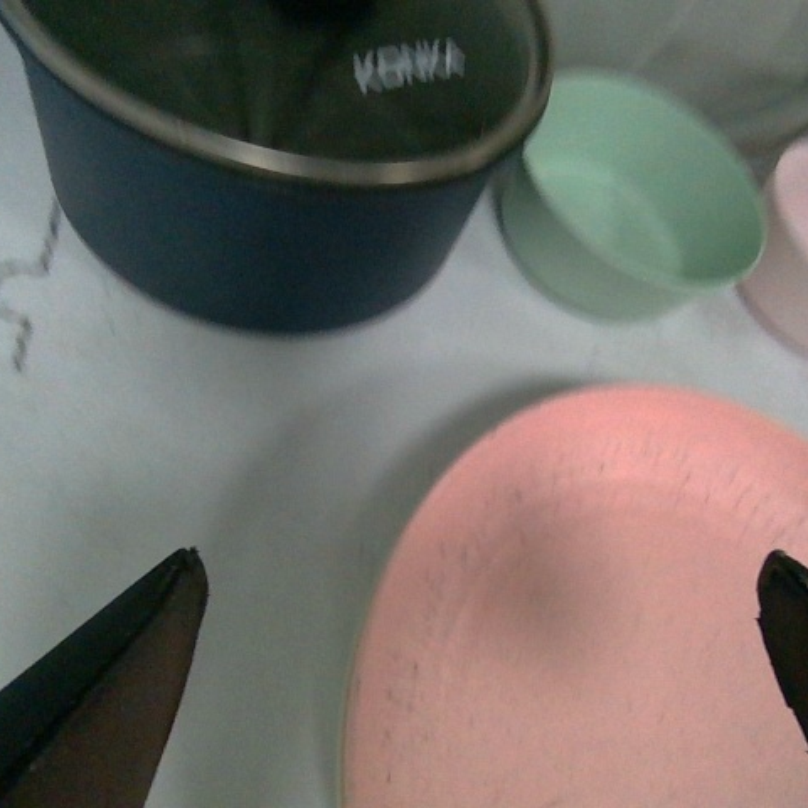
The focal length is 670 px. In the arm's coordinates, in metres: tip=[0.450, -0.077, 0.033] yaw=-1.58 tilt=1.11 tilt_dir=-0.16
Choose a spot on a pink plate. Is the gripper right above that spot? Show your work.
Pink plate: at (563, 652)
Where the gripper would land: (311, 685)
Offset right in the image ≈ 0.078 m
Offset up in the image ≈ 0.014 m
Image right, in the arm's axes = (cos(yaw), sin(yaw)) = (cos(-1.58), sin(-1.58)) = (-0.009, -1.000)
Image up, in the arm's axes = (-sin(yaw), cos(yaw)) = (1.000, -0.009)
Move = offset right · image right + offset up · image up = 0.078 · (-0.009, -1.000) + 0.014 · (1.000, -0.009) = (0.013, -0.078) m
New position = tip + move = (0.450, -0.077) + (0.013, -0.078) = (0.463, -0.155) m
Length of the move = √(0.013² + (-0.078)²) = 0.079 m
Lined up (within 0.02 m)? 0.079 ≥ 0.02, so no
